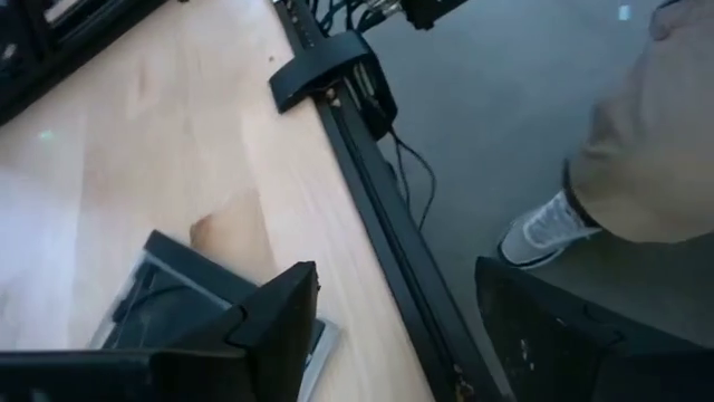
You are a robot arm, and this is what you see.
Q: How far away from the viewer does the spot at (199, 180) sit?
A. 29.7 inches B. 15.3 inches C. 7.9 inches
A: C
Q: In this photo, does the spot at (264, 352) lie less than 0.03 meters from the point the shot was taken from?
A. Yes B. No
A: B
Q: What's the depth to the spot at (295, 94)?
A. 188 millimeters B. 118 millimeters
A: A
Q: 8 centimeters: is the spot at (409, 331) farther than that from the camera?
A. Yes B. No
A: A
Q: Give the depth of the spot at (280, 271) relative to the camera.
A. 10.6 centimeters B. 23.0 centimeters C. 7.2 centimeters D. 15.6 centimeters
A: D
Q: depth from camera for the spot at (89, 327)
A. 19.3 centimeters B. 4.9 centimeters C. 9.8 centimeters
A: A
